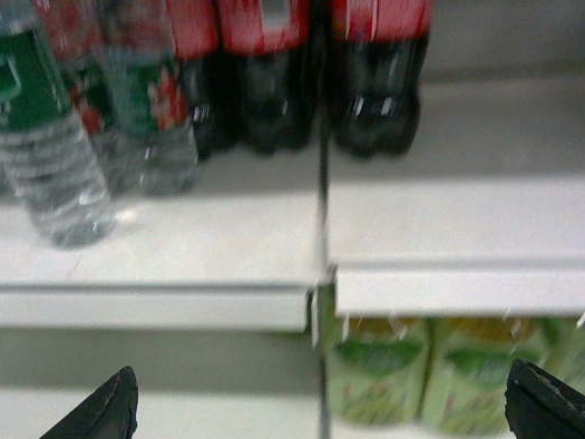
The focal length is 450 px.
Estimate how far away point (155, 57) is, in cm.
33.1
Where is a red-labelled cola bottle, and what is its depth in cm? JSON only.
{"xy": [379, 36], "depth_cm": 33.3}
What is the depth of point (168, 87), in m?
0.347
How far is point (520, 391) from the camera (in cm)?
9.4
